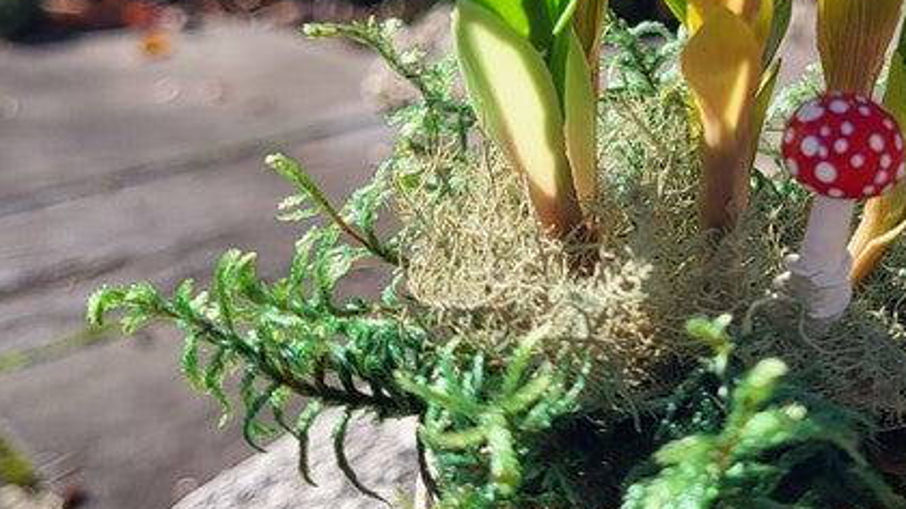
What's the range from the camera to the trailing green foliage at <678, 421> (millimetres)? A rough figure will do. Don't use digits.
Two hundred eighty-three millimetres.
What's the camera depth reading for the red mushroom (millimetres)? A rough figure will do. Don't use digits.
Two hundred seventy-eight millimetres.
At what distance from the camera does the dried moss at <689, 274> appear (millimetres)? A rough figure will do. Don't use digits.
Two hundred ninety-three millimetres.
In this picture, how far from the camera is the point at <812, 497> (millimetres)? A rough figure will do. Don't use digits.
Two hundred seventy-six millimetres.
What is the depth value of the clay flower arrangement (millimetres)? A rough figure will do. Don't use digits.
Three hundred nine millimetres.
